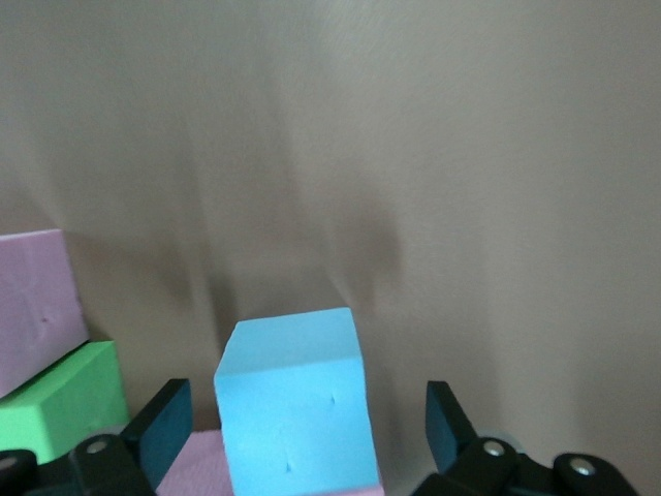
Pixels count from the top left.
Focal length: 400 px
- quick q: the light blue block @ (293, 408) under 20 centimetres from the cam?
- yes
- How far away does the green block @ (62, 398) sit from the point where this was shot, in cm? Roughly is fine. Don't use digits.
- seventeen centimetres
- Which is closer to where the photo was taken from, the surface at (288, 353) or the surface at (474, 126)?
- the surface at (288, 353)
